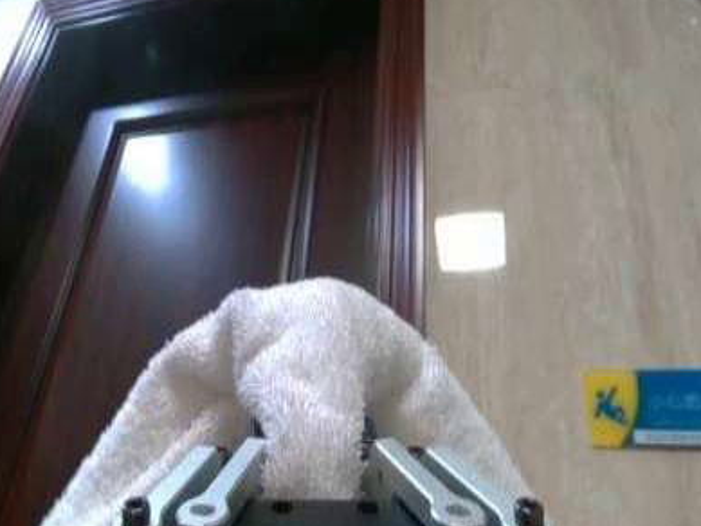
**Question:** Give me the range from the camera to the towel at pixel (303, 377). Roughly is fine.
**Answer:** 20 centimeters or so.

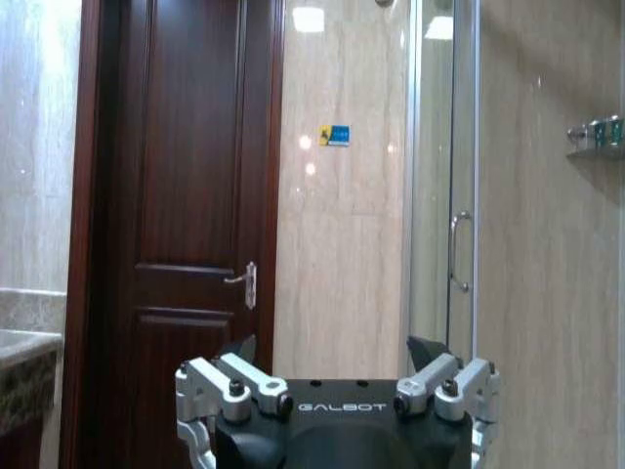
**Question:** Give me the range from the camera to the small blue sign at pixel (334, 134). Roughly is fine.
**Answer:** 129 centimeters or so.

